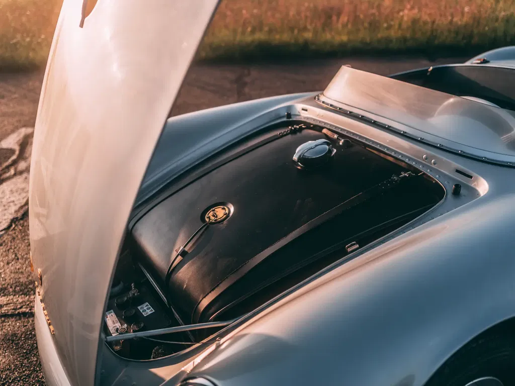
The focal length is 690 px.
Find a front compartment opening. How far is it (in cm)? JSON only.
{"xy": [254, 230], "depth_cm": 167.4}
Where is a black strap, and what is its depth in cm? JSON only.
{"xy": [295, 235], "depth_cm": 164.0}
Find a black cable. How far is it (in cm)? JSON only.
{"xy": [175, 257], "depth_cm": 167.5}
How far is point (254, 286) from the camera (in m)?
1.55
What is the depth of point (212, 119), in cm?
229.8
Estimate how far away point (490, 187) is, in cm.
169.0
